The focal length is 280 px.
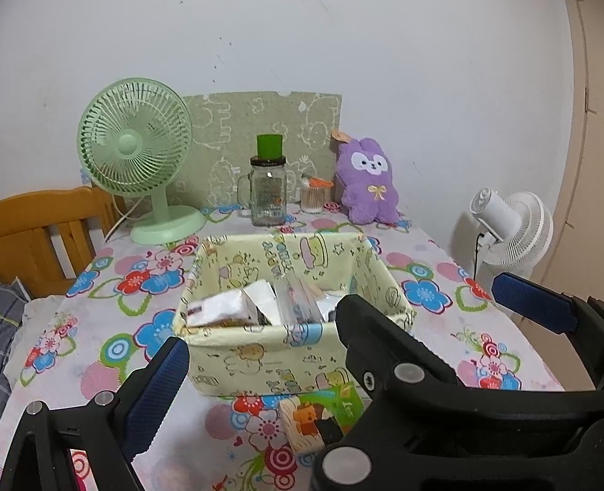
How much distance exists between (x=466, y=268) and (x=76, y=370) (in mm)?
1158

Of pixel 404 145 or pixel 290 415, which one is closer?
pixel 290 415

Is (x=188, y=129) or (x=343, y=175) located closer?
(x=188, y=129)

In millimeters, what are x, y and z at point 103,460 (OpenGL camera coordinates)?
(-48, -51, -39)

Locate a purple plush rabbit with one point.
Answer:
(369, 181)

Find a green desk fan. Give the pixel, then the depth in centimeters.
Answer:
(135, 157), 38.6 centimeters

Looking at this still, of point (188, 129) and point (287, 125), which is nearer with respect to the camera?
point (188, 129)

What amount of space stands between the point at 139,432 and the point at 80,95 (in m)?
0.777

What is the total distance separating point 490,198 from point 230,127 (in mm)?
702

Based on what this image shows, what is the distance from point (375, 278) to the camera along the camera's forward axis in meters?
0.284

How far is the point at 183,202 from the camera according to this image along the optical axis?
2.184 ft

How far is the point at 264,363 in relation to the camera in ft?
0.691

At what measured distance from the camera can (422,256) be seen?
497 millimetres

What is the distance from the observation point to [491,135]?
721 mm

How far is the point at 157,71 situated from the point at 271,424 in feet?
2.318

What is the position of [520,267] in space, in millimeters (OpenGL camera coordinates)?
(623, -51, -617)

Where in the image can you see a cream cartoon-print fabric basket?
[244, 359]

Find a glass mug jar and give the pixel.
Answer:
(267,192)

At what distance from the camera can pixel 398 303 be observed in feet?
0.769

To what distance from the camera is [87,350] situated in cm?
25.9

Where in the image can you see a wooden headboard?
(32, 236)

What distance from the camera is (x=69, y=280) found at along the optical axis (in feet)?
2.158
